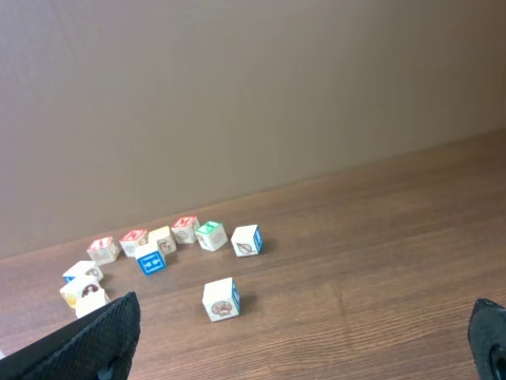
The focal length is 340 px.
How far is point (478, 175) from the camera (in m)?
0.532
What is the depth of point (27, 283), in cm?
51.5
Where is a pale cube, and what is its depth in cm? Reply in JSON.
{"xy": [185, 227], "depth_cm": 51.2}
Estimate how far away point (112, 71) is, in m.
0.534
